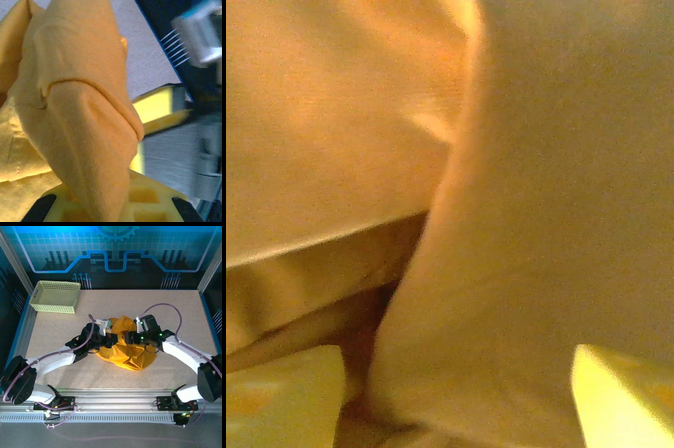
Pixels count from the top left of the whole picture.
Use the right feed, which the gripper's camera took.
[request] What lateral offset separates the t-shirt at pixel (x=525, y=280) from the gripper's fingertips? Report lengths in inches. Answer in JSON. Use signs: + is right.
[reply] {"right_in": 1.0}
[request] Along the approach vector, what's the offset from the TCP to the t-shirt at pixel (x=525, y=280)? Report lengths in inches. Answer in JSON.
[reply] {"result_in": 1.8}
